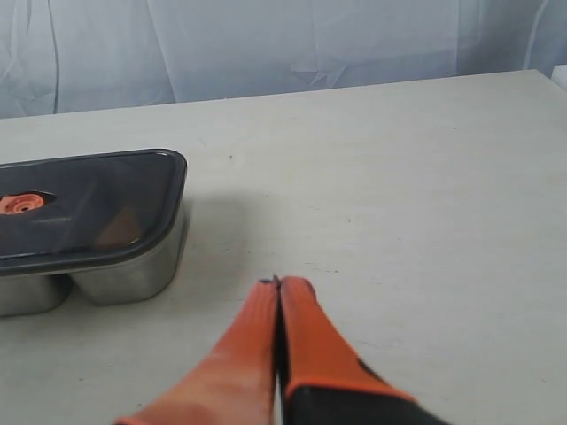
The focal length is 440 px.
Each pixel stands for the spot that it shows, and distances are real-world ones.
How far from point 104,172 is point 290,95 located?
0.338 meters

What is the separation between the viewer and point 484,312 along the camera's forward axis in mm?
317

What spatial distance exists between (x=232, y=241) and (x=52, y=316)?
156mm

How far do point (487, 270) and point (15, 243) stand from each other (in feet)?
1.176

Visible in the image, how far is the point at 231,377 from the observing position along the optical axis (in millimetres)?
71

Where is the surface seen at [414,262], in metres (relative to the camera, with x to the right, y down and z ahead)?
(0.109, 0.056, 0.361)

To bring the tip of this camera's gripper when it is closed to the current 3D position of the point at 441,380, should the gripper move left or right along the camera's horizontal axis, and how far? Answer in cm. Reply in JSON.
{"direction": "right", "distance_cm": 10.1}

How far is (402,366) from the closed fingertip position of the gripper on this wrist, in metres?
0.203

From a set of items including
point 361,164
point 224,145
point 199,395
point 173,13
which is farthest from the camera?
point 173,13

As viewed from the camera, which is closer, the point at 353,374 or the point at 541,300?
the point at 353,374

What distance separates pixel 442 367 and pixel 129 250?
8.83 inches

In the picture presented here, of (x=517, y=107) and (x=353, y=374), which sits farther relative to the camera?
(x=517, y=107)

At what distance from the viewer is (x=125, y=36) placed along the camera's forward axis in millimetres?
699

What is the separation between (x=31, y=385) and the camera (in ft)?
0.989

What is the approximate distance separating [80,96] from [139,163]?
43.6 centimetres

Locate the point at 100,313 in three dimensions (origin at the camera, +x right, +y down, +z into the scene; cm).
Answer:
(-14.4, 9.4, 34.8)

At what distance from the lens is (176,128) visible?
603 mm

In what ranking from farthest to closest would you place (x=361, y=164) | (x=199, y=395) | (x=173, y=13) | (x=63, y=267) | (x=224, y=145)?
(x=173, y=13), (x=224, y=145), (x=361, y=164), (x=63, y=267), (x=199, y=395)

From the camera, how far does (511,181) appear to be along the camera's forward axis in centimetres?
43.6

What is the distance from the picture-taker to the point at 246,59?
0.723 meters

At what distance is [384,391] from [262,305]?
0.036 m

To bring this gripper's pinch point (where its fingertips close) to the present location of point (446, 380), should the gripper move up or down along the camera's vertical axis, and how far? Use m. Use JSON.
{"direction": "down", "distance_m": 0.085}

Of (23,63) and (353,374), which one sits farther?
(23,63)

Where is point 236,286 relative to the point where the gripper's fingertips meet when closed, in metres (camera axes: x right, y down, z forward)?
(-0.036, 0.043, 0.238)

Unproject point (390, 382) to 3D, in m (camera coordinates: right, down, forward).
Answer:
(0.069, 0.120, 0.280)

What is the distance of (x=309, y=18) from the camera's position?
686mm

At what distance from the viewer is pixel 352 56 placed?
28.47 inches
